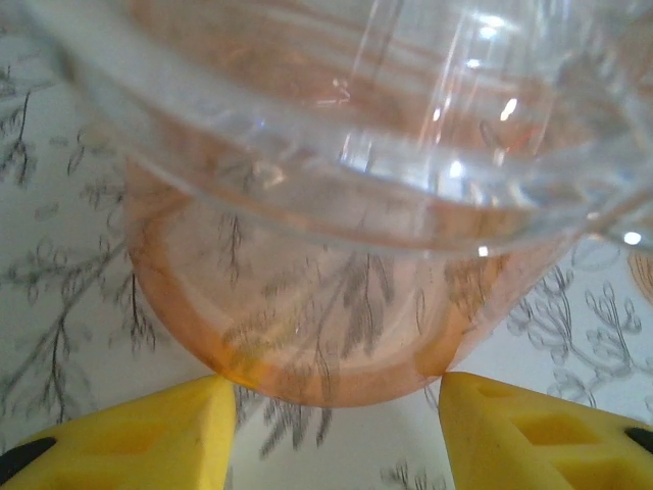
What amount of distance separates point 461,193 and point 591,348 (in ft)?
0.22

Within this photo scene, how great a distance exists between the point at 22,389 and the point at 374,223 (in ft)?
0.34

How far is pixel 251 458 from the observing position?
93 millimetres

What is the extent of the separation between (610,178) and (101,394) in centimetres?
20.9

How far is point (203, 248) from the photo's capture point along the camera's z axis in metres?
0.11

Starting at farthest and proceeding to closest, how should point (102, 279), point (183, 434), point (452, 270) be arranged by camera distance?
point (452, 270)
point (102, 279)
point (183, 434)

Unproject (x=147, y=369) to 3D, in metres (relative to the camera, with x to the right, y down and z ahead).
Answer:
(-0.045, 0.030, 0.097)

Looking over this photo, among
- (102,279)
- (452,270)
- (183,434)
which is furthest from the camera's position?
(452,270)

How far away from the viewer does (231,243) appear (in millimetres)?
115

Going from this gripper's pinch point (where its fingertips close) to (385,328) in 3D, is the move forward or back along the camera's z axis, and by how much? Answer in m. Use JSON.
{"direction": "forward", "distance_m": 0.019}

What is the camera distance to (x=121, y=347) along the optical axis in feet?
0.32

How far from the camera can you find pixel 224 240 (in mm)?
115

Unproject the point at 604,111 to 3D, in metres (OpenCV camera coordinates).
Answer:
(0.134, -0.065, 0.192)

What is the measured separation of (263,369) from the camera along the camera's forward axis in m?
0.10

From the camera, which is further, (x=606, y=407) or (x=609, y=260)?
(x=609, y=260)

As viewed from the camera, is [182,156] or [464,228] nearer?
[182,156]

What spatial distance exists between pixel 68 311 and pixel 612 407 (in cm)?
15.6

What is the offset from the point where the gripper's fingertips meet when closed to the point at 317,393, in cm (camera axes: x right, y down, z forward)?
(-0.5, 0.3, 0.8)

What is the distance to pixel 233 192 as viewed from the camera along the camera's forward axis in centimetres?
12.1

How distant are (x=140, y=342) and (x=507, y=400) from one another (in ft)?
0.28

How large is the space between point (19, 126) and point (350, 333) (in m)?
0.12

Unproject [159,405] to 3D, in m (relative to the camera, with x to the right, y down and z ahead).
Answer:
(-0.032, 0.030, 0.074)

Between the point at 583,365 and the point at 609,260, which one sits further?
the point at 609,260

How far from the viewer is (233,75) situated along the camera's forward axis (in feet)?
0.48

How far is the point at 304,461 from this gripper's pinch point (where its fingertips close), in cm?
2.0

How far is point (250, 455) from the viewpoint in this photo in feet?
0.31

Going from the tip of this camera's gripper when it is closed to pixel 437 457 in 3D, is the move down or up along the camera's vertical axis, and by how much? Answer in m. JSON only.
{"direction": "down", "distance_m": 0.021}
